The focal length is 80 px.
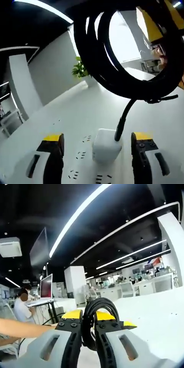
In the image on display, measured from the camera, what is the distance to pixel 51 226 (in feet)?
6.158

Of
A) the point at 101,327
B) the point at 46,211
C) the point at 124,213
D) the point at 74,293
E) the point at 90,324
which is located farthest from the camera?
the point at 74,293

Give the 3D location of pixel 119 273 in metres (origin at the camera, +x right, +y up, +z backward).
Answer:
(1.797, 0.186, -5.101)

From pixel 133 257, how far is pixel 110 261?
5.518 feet

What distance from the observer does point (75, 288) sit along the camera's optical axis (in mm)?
4369

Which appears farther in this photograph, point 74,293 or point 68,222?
point 74,293

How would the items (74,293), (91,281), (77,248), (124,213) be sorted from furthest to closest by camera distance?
(91,281)
(74,293)
(77,248)
(124,213)

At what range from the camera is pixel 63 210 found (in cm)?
148.8

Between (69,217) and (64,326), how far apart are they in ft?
8.017

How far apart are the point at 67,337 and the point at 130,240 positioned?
3.931 m

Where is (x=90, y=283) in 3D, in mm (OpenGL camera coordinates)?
(-108, -446, -5092)

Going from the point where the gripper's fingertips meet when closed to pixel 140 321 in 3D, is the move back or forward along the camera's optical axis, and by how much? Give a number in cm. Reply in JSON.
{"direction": "forward", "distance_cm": 19.5}

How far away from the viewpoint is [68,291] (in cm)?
468.7

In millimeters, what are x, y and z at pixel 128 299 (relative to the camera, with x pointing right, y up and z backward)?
(431, -277, -842)

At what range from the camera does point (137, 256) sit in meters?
4.720

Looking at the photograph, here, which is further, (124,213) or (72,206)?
(124,213)

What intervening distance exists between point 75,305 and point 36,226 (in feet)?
8.627

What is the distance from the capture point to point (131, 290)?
2.108 m

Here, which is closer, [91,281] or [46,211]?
[46,211]

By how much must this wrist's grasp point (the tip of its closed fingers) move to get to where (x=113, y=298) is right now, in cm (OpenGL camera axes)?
(73.4, -69.3, -248.8)

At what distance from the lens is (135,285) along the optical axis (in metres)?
2.187

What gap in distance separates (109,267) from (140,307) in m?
4.838

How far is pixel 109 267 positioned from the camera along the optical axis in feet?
17.116

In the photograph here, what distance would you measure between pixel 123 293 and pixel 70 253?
9.791 feet

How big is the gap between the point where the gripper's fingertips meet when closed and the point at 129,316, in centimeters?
44.7

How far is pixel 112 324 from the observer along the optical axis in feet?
0.238

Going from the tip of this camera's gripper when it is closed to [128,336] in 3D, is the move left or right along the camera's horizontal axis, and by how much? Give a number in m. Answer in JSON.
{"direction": "right", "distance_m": 0.026}
